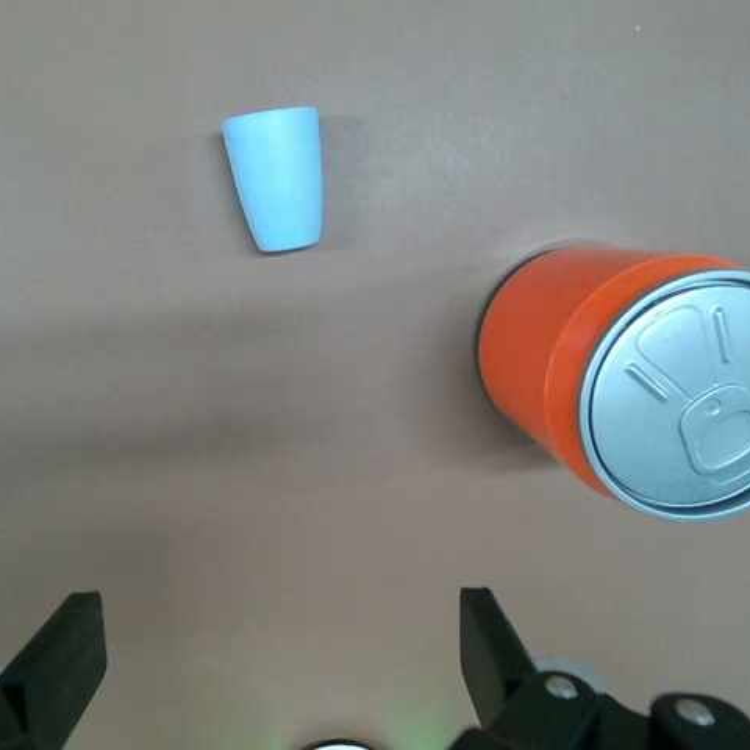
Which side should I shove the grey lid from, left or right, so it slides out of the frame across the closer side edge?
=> left
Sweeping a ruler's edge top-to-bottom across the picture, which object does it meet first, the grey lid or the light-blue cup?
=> the light-blue cup
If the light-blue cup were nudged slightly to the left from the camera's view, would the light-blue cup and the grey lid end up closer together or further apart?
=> further apart
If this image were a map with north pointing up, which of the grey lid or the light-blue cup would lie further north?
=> the light-blue cup
